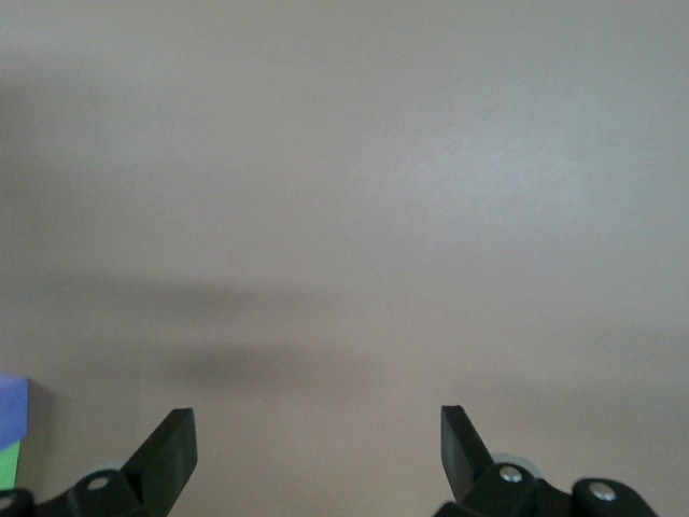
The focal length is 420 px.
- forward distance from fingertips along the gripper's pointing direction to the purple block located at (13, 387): 213 mm
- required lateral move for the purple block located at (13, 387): left
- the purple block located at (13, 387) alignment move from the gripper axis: left 296 mm, down 83 mm
